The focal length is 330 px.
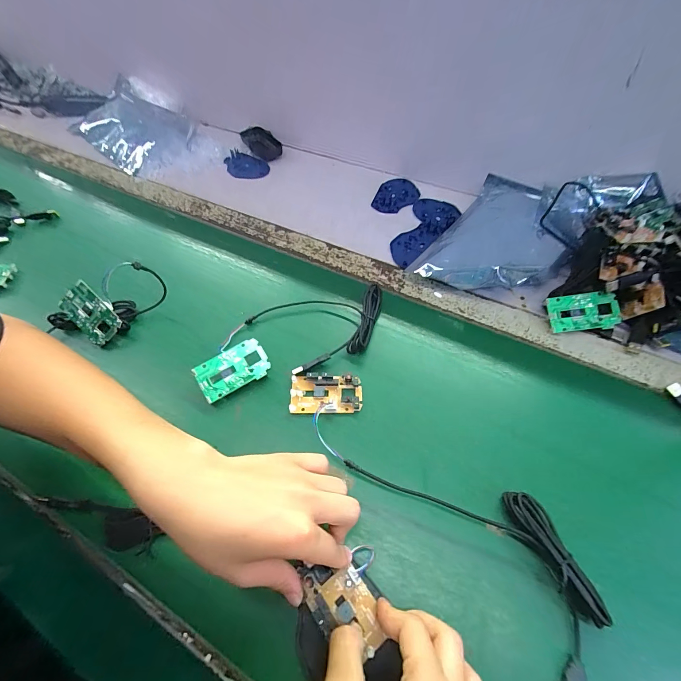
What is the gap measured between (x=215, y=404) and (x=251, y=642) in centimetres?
21.0

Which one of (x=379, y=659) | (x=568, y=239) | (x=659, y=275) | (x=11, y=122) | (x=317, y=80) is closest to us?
(x=379, y=659)

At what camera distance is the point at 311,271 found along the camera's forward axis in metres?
0.494

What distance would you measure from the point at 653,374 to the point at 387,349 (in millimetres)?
308

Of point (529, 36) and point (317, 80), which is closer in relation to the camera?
point (529, 36)

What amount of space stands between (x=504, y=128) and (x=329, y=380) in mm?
505

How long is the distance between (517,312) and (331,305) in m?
0.246

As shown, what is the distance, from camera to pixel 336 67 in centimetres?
44.9

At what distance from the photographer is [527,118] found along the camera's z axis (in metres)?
0.508

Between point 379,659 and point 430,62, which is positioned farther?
point 430,62

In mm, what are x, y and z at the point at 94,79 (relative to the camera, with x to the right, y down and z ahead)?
(-683, -724, 916)

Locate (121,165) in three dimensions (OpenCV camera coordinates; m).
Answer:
(-0.460, -0.367, 0.693)

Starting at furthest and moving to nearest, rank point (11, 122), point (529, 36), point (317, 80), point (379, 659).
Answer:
point (11, 122) > point (317, 80) > point (529, 36) > point (379, 659)

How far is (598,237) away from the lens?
0.448 m

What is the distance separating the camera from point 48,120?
0.887 m

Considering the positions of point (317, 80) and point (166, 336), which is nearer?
point (166, 336)

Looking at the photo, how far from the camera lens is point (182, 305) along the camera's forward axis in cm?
46.2

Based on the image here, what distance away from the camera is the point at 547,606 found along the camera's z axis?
0.852 feet

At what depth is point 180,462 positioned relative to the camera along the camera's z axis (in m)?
0.232

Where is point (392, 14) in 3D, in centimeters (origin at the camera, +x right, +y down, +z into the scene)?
(4.4, -27.6, 27.9)

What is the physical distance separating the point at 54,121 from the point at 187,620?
1.208m

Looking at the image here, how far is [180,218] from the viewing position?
0.584 m

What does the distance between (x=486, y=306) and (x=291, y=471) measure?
33.6cm
